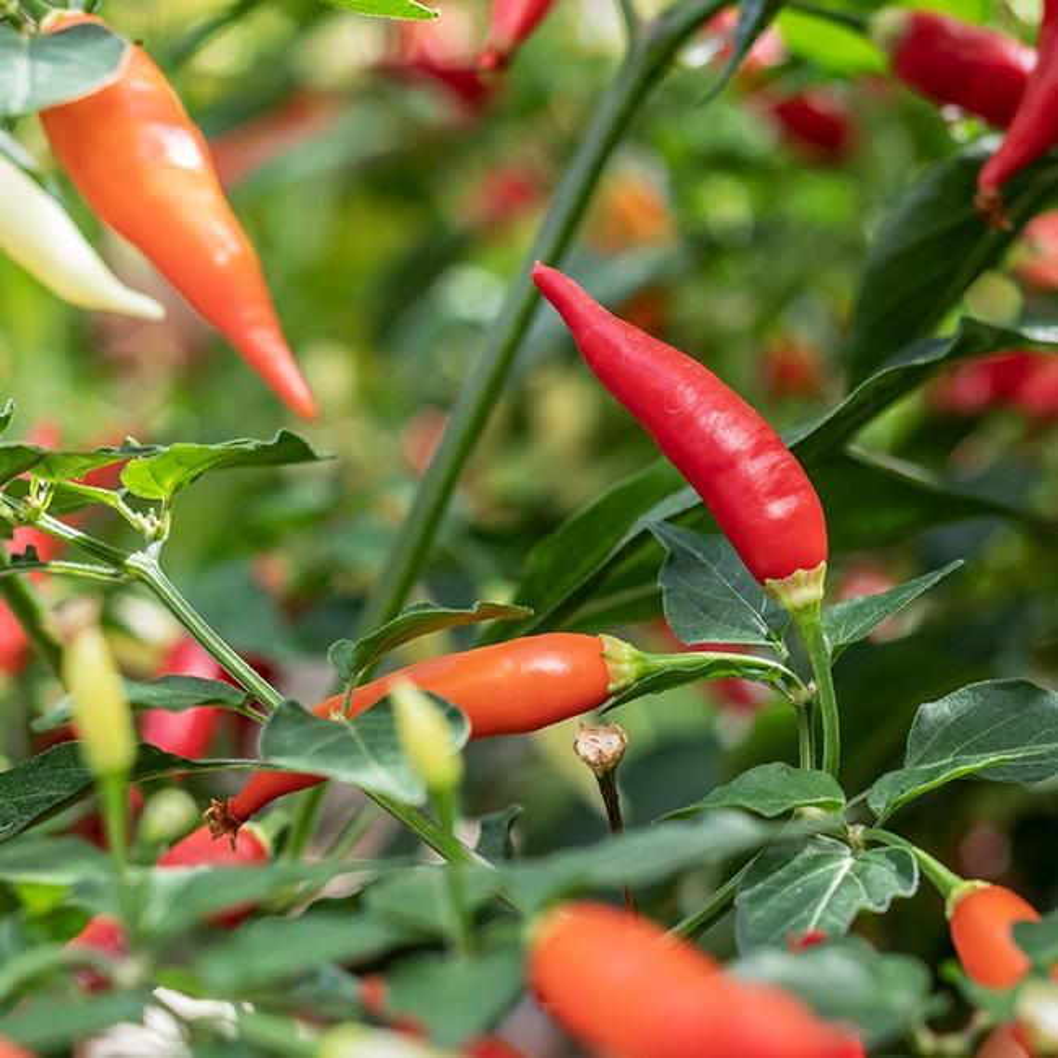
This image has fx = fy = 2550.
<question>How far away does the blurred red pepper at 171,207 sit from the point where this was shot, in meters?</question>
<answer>Its depth is about 0.312 meters.</answer>
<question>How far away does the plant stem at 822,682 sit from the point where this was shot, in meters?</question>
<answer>It's roughly 0.282 meters from the lens.</answer>
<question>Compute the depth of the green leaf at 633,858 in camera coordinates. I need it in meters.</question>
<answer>Its depth is about 0.224 meters.</answer>
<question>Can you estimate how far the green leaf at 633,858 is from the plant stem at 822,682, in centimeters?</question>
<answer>It's about 6.4 centimeters.</answer>
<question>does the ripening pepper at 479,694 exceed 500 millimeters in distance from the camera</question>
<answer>nope</answer>
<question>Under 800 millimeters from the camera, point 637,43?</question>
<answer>yep</answer>
